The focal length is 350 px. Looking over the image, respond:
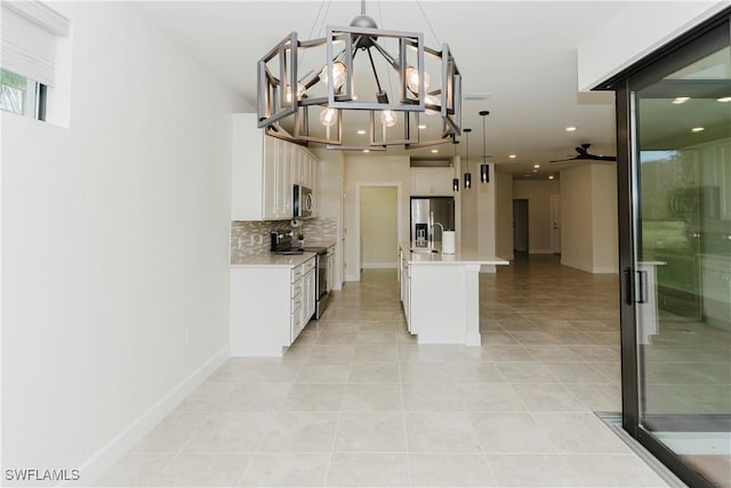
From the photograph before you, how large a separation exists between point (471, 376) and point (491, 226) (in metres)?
6.30

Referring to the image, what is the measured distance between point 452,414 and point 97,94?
2.73 metres

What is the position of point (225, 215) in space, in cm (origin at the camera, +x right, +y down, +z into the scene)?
(-129, -26, 325)

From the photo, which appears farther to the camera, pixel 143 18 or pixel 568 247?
pixel 568 247

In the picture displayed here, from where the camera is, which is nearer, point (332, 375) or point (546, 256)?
point (332, 375)

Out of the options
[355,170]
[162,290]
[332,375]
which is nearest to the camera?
[162,290]

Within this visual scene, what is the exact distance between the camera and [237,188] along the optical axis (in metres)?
3.39

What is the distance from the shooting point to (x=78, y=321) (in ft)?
5.45

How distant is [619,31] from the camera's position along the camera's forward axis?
209 cm

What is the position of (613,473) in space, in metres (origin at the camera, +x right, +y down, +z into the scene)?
(1.22, 1.13, 1.74)

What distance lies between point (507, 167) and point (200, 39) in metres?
8.75

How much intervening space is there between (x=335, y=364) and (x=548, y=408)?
1.70 m

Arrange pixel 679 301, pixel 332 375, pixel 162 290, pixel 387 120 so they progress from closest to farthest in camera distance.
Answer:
pixel 387 120 → pixel 679 301 → pixel 162 290 → pixel 332 375

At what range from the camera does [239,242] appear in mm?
3611

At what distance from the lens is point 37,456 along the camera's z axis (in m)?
1.45

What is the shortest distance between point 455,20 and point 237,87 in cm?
211

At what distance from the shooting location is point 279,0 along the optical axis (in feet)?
6.77

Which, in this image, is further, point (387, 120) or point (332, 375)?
point (332, 375)

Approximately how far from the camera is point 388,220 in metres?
9.86

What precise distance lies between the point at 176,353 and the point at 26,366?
1.09 m

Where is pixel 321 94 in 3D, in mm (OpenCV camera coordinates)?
(-327, -1114, 2625)

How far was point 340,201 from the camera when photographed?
22.0 ft

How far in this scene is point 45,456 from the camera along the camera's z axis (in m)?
1.49
